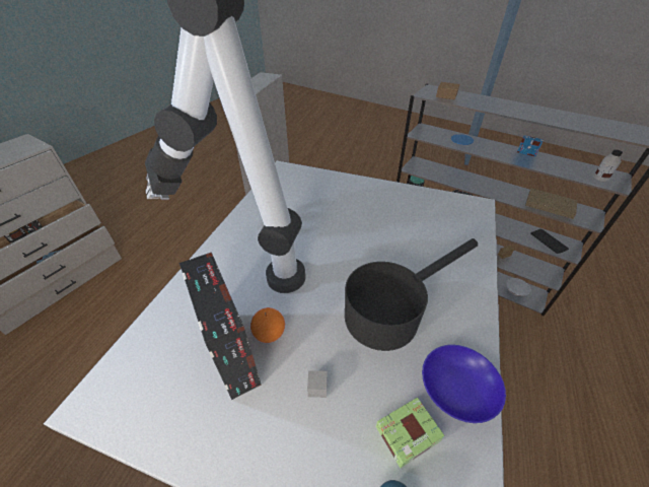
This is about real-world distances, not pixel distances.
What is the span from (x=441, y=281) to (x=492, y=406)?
30.7cm

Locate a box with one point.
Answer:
(220,325)

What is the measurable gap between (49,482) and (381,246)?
148.5 cm

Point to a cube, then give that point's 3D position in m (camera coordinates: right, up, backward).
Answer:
(316, 384), at (-0.014, -0.257, -0.619)

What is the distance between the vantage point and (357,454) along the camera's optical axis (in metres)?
0.567

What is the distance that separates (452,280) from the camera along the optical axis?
842 mm

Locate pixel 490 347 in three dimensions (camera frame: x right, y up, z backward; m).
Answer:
(0.347, -0.218, -0.709)

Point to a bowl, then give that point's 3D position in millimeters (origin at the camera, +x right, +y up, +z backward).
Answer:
[463,384], at (267, -269, -648)

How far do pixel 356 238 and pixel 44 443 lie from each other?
1.485 metres

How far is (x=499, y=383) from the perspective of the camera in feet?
2.048

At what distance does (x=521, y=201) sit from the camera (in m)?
1.534

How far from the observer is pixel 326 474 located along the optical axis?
54.6 cm

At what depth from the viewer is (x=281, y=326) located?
2.275ft

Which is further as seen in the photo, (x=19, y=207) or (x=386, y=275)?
(x=19, y=207)

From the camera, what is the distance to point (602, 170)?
4.257 ft

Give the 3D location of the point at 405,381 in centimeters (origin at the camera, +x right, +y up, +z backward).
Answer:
(15.6, -26.8, -65.6)

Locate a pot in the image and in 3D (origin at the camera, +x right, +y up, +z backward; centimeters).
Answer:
[390,300], at (15.6, -13.4, -79.3)

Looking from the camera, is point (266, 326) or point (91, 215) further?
point (91, 215)

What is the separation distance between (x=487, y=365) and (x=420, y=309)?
0.161m

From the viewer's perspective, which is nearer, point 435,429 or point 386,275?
point 435,429

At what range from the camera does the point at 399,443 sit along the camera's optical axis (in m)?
0.552
